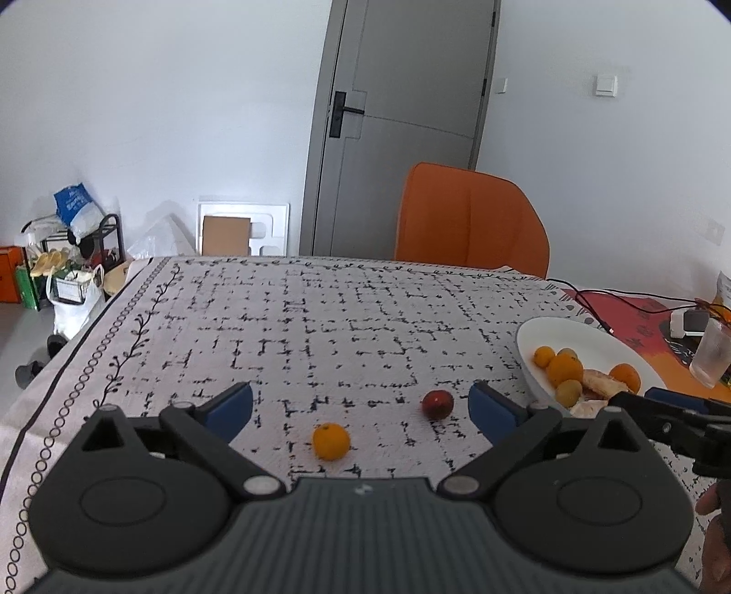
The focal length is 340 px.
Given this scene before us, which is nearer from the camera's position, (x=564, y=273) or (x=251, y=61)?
(x=564, y=273)

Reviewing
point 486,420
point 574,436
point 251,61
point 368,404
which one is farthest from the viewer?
point 251,61

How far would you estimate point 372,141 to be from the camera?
5.046 ft

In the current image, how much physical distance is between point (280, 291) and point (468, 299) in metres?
0.25

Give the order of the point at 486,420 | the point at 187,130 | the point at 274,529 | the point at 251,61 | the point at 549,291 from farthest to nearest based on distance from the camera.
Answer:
1. the point at 187,130
2. the point at 251,61
3. the point at 549,291
4. the point at 486,420
5. the point at 274,529

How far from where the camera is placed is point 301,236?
67.35 inches

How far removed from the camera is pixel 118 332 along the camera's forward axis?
28.0 cm

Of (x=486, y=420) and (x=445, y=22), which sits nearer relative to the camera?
(x=486, y=420)

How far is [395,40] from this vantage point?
1.29 metres

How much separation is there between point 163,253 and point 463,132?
1.61 m

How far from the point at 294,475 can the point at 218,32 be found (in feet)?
5.84

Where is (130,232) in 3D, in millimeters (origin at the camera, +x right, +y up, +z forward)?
(-1242, 390, 1487)

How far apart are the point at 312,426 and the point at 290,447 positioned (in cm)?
2.5

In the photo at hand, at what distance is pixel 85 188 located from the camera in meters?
1.29

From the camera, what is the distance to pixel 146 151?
1.31m

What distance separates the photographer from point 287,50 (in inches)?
48.53

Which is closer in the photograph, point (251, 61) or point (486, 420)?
point (486, 420)

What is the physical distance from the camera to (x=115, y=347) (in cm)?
26.1

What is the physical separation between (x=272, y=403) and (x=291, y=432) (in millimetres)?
28

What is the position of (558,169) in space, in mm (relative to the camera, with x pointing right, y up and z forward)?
(767, 532, 1095)

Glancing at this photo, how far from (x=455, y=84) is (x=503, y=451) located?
187.1 cm

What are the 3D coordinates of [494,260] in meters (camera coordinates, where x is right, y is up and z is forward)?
(0.353, 0.121, 0.857)

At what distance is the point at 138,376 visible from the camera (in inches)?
9.27
